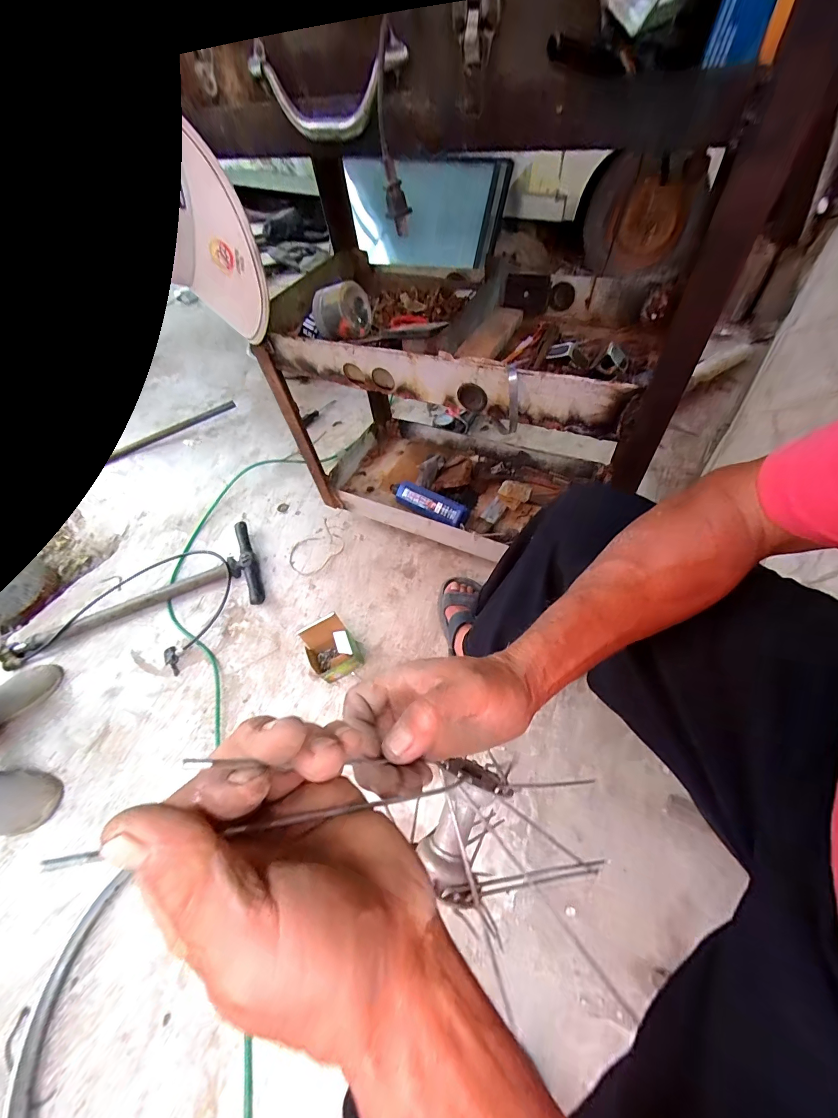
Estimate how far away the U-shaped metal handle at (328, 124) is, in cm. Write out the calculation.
Endpoints: (248, 63), (408, 59)
Actual span: about 15.2 cm
Apparent span = sqrt((408 - 248)^2 + (63 - 59)^2) = 160 px
Focal length: about 390 px
Depth = focal length * actual span / apparent span = 390 * 15.2 / 160 = 37.0 cm
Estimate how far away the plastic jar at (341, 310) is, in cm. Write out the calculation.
Endpoints: (311, 310), (372, 310)
Actual span: about 10.7 cm
Apparent span = 372 - 311 = 61 px
Depth = focal length * actual span / apparent span = 390 * 10.7 / 61 = 68.4 cm
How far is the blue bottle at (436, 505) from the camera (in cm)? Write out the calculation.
Endpoints: (394, 489), (467, 520)
Actual span: about 18.3 cm
Apparent span = sqrt((467 - 394)^2 + (520 - 489)^2) = 79 px
Depth = focal length * actual span / apparent span = 390 * 18.3 / 79 = 90.3 cm
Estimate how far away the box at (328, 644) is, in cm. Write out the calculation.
Endpoints: (316, 622), (347, 675)
Actual span: about 12.5 cm
Apparent span = sqrt((347 - 316)^2 + (675 - 622)^2) = 61 px
Depth = focal length * actual span / apparent span = 390 * 12.5 / 61 = 79.9 cm
